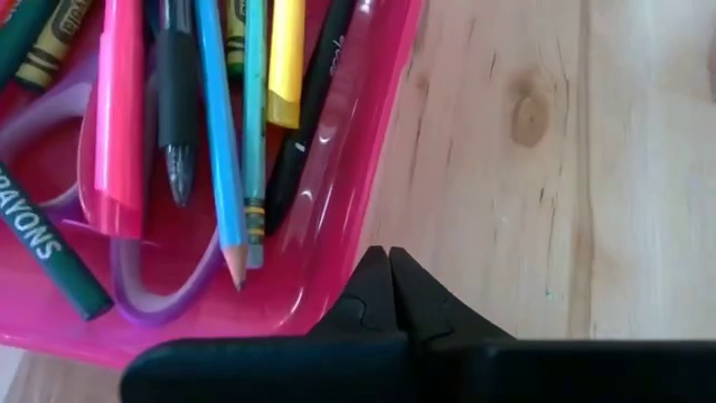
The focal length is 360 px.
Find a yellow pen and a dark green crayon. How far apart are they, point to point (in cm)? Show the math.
Yellow pen: pixel (276, 106), depth: about 11.6 cm
Dark green crayon: pixel (36, 233), depth: about 9.8 cm
Gap in the image plane: about 7.4 cm
Depth gap = 11.6 - 9.8 = 1.8 cm
Total distance = sqrt(gap in the image plane^2 + depth gap^2) = sqrt(7.4^2 + 1.8^2) = 7.6 cm
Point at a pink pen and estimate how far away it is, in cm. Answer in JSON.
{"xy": [120, 91], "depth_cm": 10.3}
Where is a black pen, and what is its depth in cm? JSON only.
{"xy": [177, 67], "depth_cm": 10.5}
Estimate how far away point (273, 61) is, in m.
0.118
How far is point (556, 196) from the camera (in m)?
0.153
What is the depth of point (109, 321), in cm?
10.9
